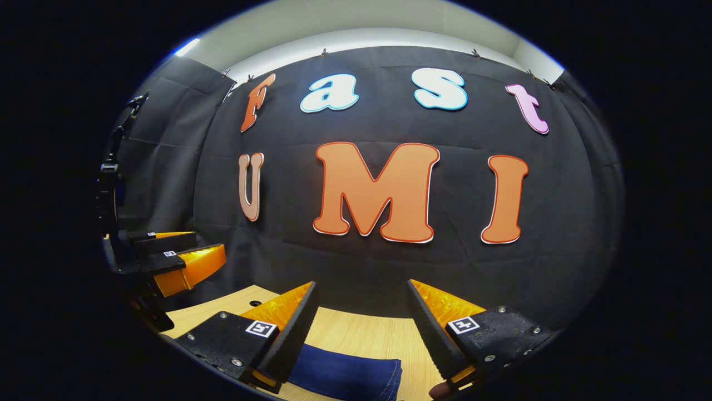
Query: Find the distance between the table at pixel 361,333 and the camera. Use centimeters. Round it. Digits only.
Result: 43
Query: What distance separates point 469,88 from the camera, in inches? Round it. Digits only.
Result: 15
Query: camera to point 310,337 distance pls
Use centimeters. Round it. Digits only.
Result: 39
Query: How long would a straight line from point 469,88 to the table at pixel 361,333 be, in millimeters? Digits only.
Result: 985
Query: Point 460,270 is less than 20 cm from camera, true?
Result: No
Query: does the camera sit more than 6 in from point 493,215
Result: Yes
